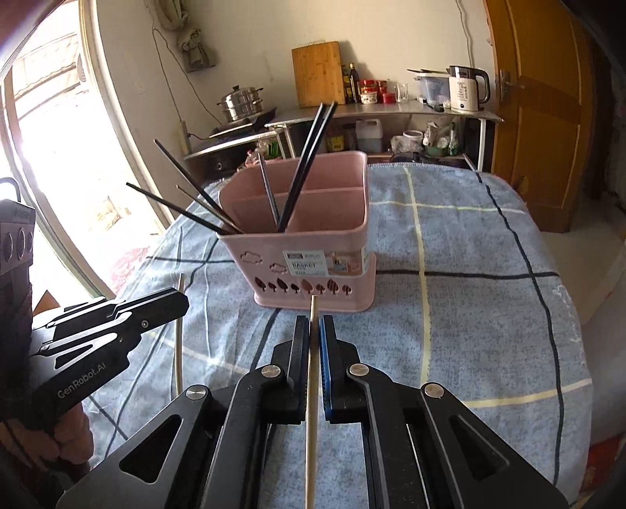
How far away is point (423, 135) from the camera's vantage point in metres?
1.208

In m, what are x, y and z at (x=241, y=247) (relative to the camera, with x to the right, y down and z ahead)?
(-0.068, -0.016, 0.230)

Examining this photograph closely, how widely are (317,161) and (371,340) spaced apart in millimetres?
195

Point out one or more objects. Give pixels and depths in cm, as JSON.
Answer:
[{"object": "pink divided basket", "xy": [352, 251], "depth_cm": 20.1}]

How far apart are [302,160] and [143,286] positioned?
1.325 feet

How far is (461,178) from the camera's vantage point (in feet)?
1.313

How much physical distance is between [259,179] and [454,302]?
263 millimetres

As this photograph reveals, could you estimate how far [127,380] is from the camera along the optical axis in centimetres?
23.6

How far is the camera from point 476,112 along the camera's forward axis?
29.70 inches

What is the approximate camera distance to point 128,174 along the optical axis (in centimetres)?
110.6

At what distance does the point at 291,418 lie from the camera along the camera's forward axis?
0.210 feet

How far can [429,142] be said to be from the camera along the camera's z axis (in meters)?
1.175

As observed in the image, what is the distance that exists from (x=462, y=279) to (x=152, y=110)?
1.653 metres

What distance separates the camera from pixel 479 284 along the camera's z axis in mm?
236

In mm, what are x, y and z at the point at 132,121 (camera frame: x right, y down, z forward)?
(-1020, -806, 899)

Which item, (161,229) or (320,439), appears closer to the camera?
(320,439)

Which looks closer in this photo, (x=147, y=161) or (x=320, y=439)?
(x=320, y=439)

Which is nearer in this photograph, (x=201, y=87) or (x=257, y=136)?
(x=257, y=136)
